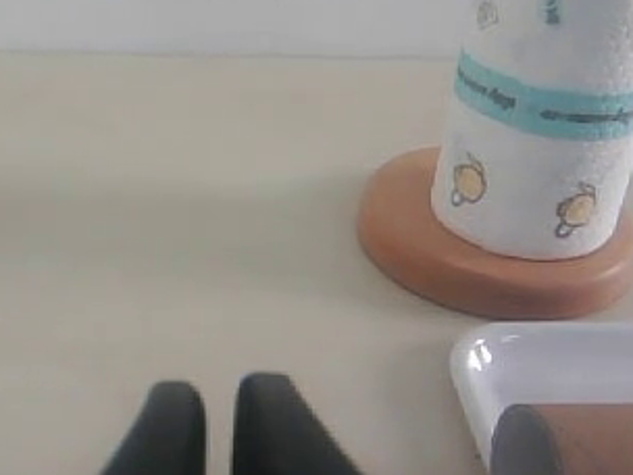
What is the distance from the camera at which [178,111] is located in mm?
607

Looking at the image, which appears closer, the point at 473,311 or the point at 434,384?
the point at 434,384

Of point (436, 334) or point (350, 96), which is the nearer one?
point (436, 334)

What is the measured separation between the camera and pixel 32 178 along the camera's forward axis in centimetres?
52.7

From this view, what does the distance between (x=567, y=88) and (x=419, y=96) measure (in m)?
0.253

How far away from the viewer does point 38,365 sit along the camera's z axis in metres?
0.402

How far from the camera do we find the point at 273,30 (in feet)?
2.218

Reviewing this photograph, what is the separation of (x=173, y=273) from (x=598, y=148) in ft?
0.622

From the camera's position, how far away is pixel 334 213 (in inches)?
20.58

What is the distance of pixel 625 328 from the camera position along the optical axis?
44.7 centimetres

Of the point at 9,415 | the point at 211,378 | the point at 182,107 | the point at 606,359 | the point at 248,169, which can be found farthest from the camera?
the point at 182,107

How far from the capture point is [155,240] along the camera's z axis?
1.599 feet

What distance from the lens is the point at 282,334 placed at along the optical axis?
43.5cm

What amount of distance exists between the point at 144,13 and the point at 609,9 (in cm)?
35.4

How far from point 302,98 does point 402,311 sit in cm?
22.1

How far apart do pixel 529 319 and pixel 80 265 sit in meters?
0.202

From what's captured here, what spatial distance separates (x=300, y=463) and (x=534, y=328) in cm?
35.8

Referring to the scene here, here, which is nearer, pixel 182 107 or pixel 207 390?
pixel 207 390

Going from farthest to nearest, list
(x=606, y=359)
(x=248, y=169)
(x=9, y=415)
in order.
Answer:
(x=248, y=169), (x=606, y=359), (x=9, y=415)

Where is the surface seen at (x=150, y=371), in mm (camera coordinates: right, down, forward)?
(-66, 54, 406)

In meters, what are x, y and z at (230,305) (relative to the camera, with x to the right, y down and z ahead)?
(-0.038, 0.030, 0.448)

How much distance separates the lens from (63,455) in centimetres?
36.3

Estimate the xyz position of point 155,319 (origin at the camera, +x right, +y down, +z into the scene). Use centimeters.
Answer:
(-6.9, 3.5, 43.4)
